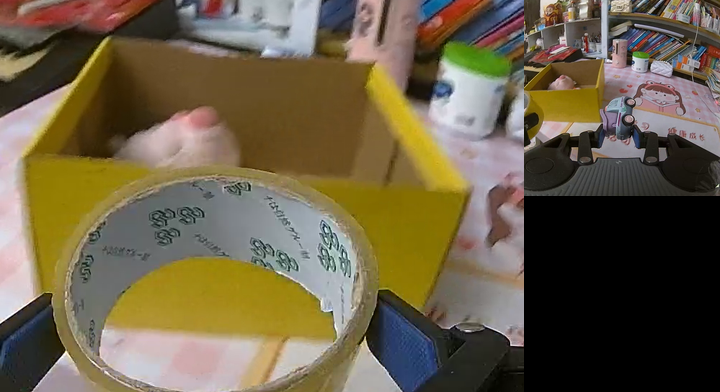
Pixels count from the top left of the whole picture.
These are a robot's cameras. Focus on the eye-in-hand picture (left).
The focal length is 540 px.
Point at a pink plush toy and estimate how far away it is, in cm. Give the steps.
Pixel: (182, 140)
Opposite edges: (125, 140), (234, 136)
Size in pixels = sqrt((234 - 125)^2 + (140 - 136)^2) = 109 px
True size ≈ 8.4 cm
Distance from the camera = focal length * true size / size in pixels = 540 * 8.4 / 109 = 41.6 cm
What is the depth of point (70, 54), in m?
0.685
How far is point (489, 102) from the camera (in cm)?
60.9
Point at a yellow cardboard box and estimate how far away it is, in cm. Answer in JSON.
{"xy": [406, 242], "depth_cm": 28.8}
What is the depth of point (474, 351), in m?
0.086
